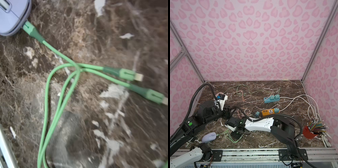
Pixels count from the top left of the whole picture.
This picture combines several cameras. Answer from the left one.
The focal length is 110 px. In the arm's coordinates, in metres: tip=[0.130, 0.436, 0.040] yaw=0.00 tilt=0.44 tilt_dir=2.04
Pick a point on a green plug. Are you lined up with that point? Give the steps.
Green plug: at (31, 31)
Going straight down, the gripper lands at: (78, 144)
Offset right in the image ≈ -0.059 m
Offset up in the image ≈ 0.124 m
Image right, in the arm's axes = (cos(yaw), sin(yaw)) = (cos(0.00), sin(0.00)) = (1.000, 0.000)
Image up, in the arm's axes = (-sin(yaw), cos(yaw)) = (0.000, 1.000)
Move = offset right · image right + offset up · image up = -0.059 · (1.000, 0.000) + 0.124 · (0.000, 1.000) = (-0.059, 0.124) m
New position = tip + move = (0.130, 0.436) + (-0.059, 0.124) = (0.071, 0.560) m
Distance to move = √((-0.059)² + 0.124²) = 0.137 m
Lined up (within 0.02 m)? 0.137 ≥ 0.02, so no
